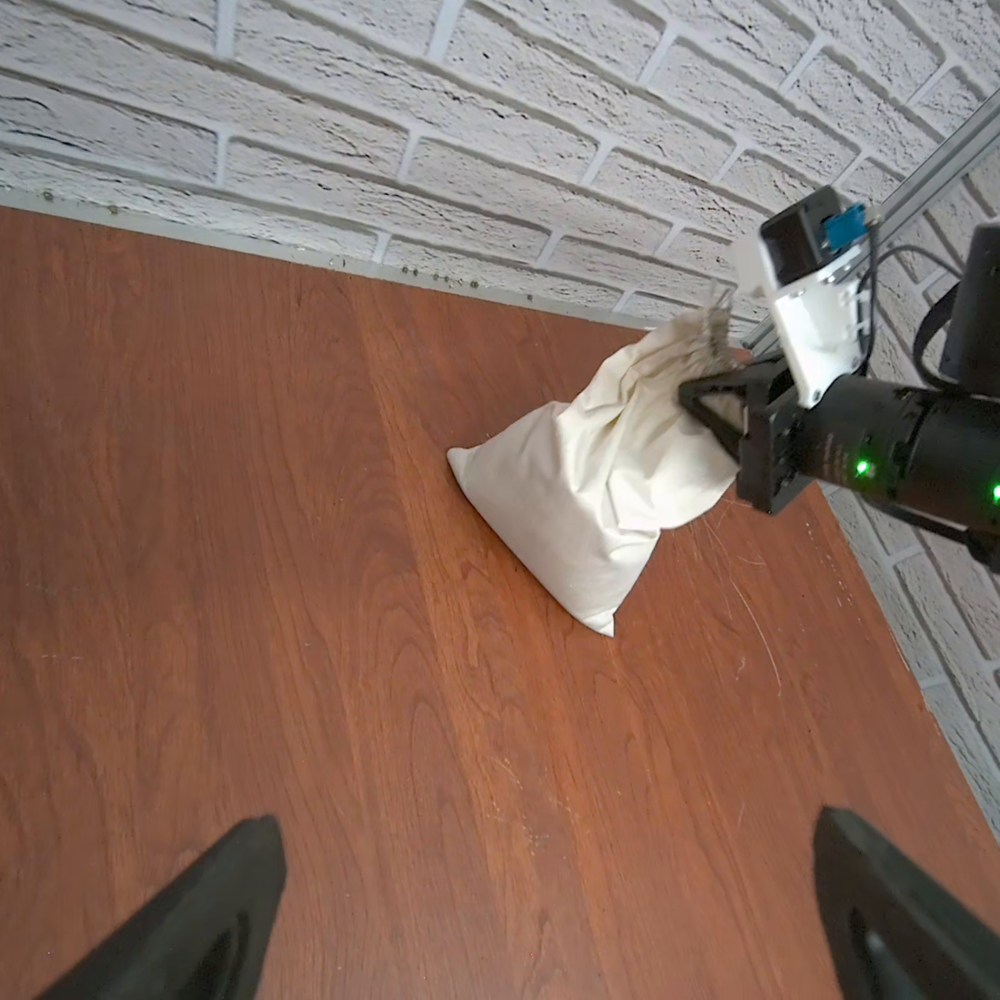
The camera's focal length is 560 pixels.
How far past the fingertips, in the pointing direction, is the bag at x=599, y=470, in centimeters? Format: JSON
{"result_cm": 28.7}

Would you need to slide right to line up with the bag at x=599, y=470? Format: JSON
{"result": true}

